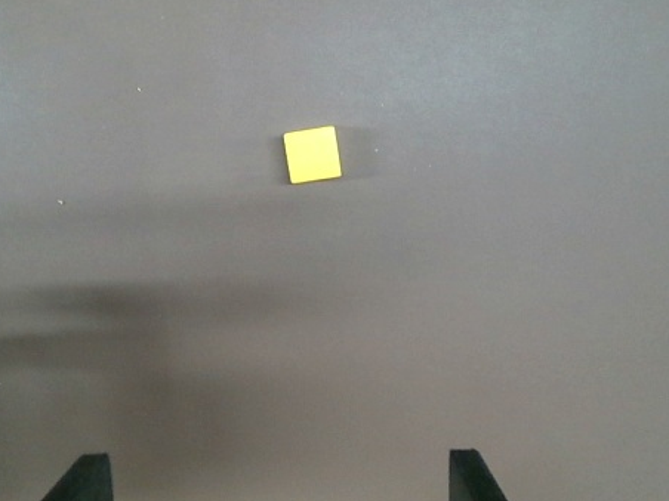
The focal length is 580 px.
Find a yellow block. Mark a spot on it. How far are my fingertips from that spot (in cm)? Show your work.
Where the fingertips would meet: pixel (281, 460), depth ~ 16.4 cm
Yellow block: pixel (313, 160), depth ~ 56.2 cm
Ahead = object depth - fingertip depth = 56.2 - 16.4 = 39.8 cm
Right of the fingertips ~ 0.5 cm
Down from the fingertips ~ -15.0 cm
Distance = sqrt(ahead**2 + right**2 + down**2) = sqrt(39.8**2 + 0.5**2 + (-15.0)**2) = 42.5 cm
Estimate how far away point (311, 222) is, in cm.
61.8
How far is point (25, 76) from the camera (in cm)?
59.8
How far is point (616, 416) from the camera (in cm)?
65.0
